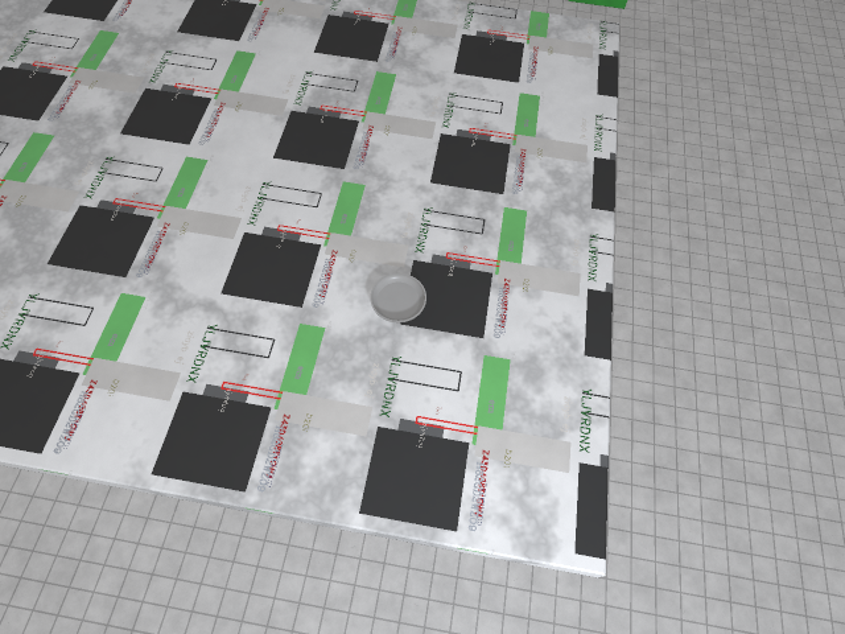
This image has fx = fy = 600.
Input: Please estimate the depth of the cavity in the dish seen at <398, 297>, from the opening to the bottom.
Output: Approx. 0.3 in
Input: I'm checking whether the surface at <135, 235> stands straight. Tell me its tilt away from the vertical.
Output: Approx. 90°
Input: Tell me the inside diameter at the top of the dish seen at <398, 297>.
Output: Approx. 2.4 in
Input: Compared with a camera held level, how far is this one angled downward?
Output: Approx. 62°
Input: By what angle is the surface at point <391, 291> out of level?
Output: Approx. 1°
